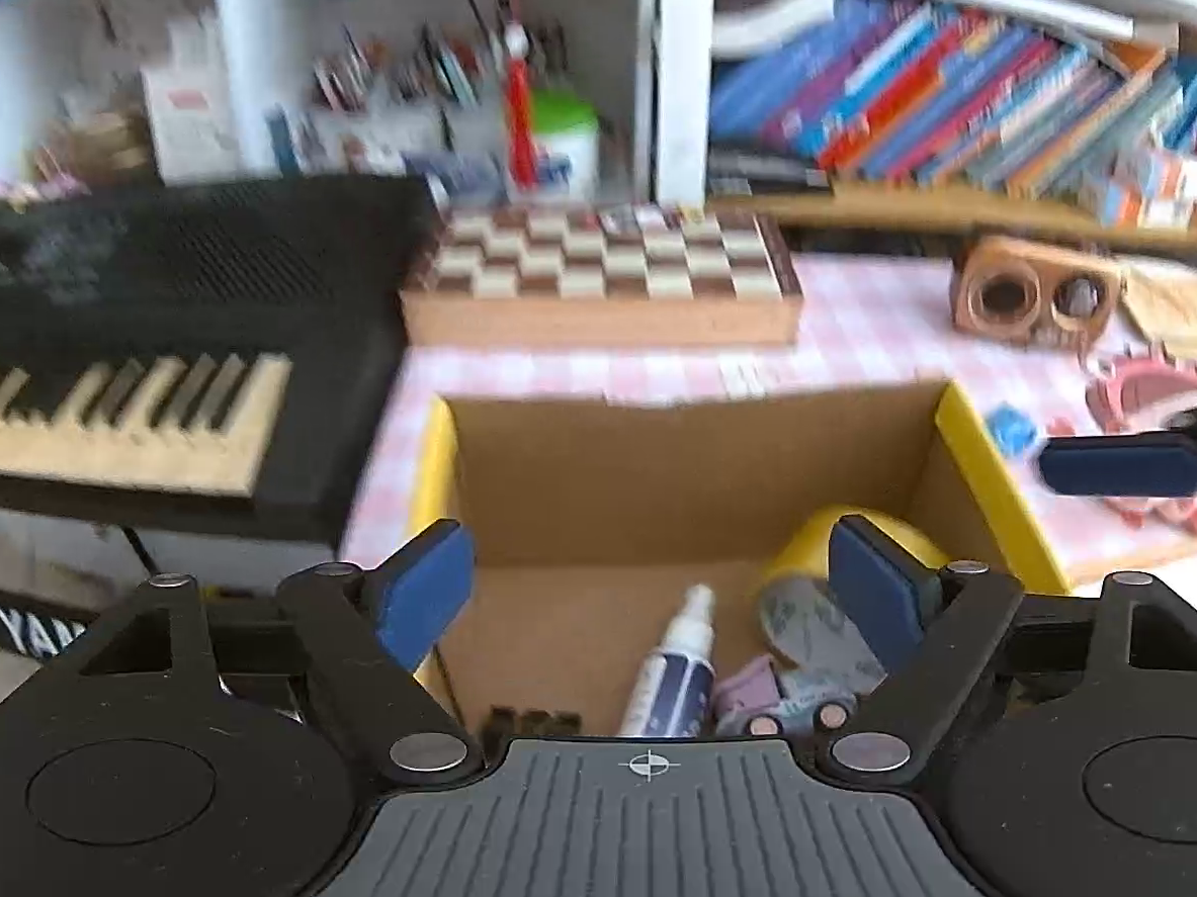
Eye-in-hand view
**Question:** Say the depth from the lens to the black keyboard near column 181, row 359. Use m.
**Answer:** Approx. 0.489m.

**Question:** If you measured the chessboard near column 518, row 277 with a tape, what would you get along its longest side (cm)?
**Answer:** Approx. 28.7cm.

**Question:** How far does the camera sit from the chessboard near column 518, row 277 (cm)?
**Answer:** Approx. 54.2cm.

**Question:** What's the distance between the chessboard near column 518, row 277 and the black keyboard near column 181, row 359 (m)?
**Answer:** Approx. 0.268m.

